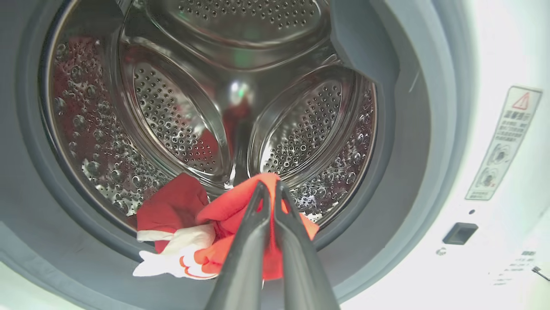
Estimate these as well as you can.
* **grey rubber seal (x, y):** 408,128
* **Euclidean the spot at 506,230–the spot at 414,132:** 12 cm
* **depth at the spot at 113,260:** 18 cm
